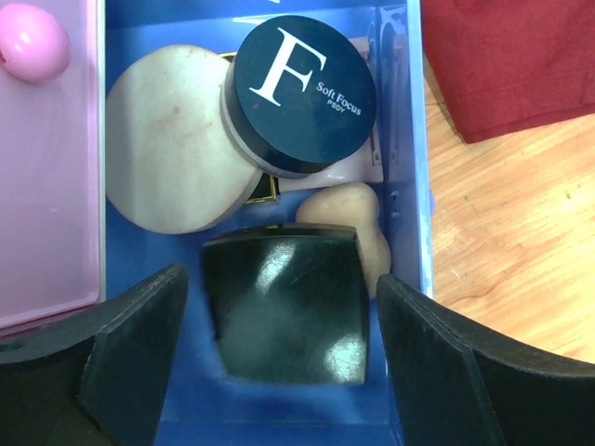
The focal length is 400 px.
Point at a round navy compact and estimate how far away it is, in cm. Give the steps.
Position in the image: (299, 95)
Endpoints: (254, 30), (337, 161)
Span in pixels = √((337 − 254)² + (161 − 30)²) = 155 px
True span ≈ 6.0 cm
Distance from the camera = focal length × true span / span in pixels = 400 × 6.0 / 155 = 15.5 cm
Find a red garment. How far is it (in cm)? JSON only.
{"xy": [521, 53], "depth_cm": 26.1}
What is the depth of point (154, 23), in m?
0.218
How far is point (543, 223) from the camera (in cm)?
27.0
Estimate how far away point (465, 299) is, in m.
0.275
